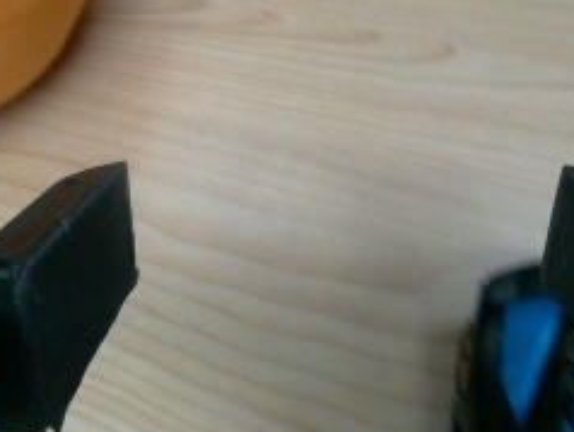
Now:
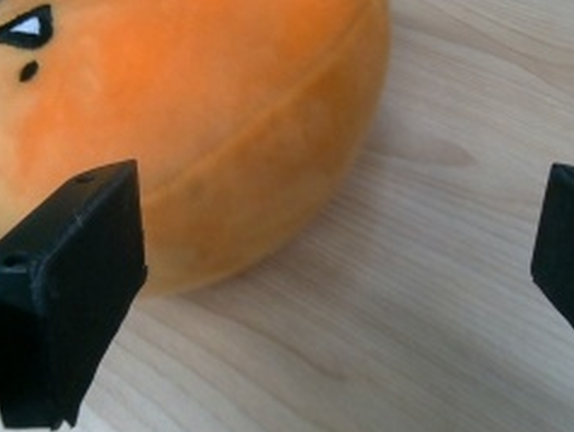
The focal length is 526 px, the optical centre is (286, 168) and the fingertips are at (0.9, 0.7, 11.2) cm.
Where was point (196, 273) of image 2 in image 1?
out of view
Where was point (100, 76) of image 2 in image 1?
out of view
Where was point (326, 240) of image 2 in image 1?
[87, 79]
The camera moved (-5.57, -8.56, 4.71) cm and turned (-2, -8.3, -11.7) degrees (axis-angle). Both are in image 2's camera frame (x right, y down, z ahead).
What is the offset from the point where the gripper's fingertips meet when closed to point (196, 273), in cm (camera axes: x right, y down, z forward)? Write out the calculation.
In image 1: out of view, so can't triangulate
Depth by eye ≈ 14.9 cm
Right of the camera = (x - centre x) * depth / focal length = (196 - 286) * 14.9 / 526 = -2.5 cm
Down from the camera = (y - centre y) * depth / focal length = (273 - 168) * 14.9 / 526 = 3.0 cm
Offset = (right, down, depth) - fingertips = (-2.5, 3.0, 14.9) - (0.9, 0.7, 11.2) = (-3.4, 2.3, 3.7) cm
Between the fingers? no
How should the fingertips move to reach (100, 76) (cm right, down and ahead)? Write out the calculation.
In image 1: out of view, so can't triangulate
Depth by eye ≈ 11.5 cm
Right of the camera = (x - centre x) * depth / focal length = (100 - 286) * 11.5 / 526 = -4.1 cm
Down from the camera = (y - centre y) * depth / focal length = (76 - 168) * 11.5 / 526 = -2.0 cm
Offset = (right, down, depth) - fingertips = (-4.1, -2.0, 11.5) - (0.9, 0.7, 11.2) = (-5.0, -2.7, 0.3) cm
Between the fingers? no
